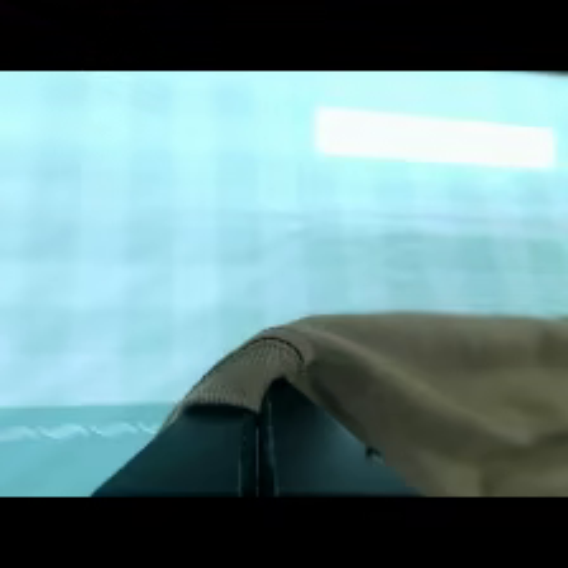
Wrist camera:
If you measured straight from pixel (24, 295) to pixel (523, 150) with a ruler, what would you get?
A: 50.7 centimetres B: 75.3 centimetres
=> A: 50.7 centimetres
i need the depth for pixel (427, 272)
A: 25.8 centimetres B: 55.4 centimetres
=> B: 55.4 centimetres
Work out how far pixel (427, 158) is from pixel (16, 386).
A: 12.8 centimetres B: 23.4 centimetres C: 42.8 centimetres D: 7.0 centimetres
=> C: 42.8 centimetres
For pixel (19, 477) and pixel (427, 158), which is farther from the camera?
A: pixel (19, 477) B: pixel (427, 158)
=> B: pixel (427, 158)
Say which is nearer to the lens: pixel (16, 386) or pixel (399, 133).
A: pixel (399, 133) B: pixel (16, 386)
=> B: pixel (16, 386)
